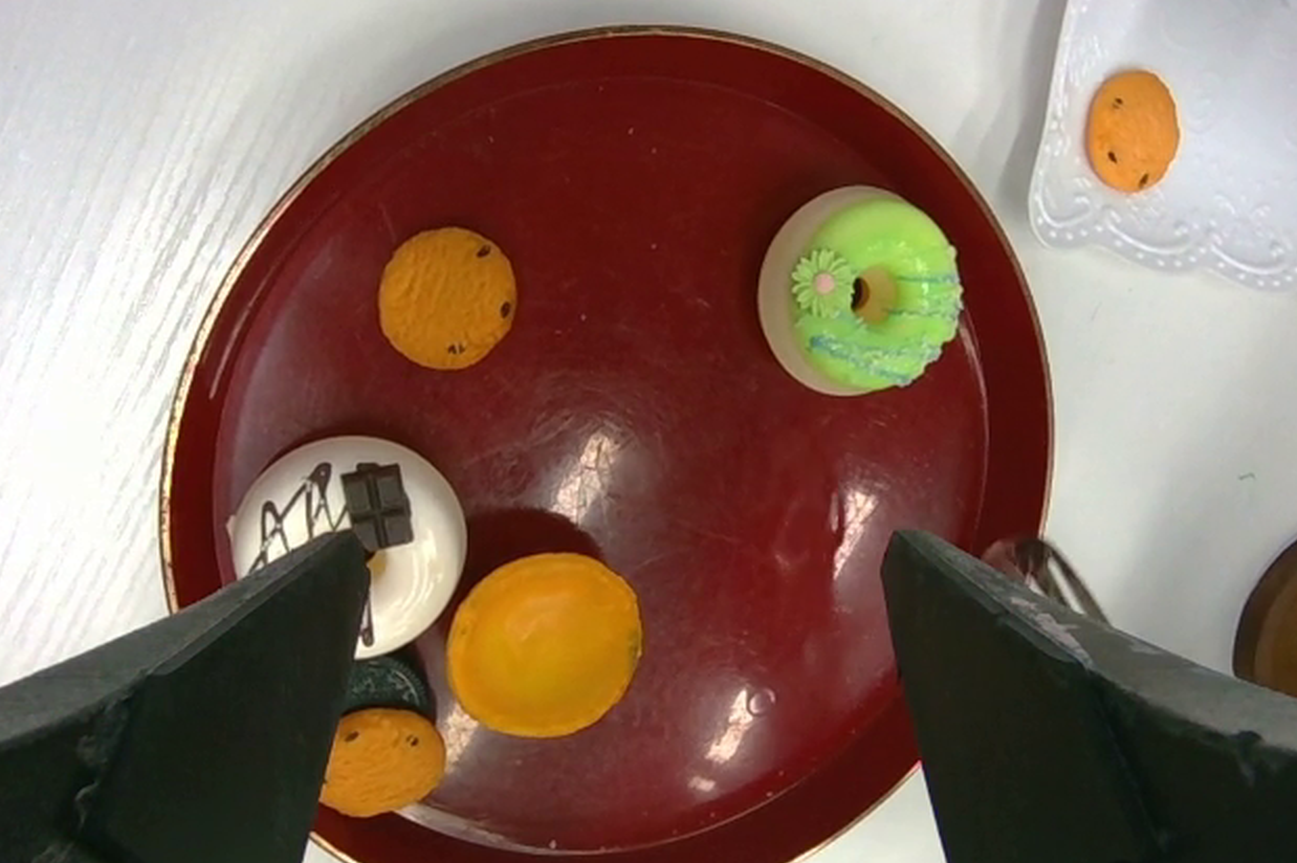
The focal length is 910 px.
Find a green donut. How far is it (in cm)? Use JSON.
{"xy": [883, 252], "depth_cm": 28.8}
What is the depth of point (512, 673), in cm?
28.4
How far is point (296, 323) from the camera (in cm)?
26.8
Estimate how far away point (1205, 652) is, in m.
0.42
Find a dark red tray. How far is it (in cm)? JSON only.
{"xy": [629, 145], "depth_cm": 28.8}
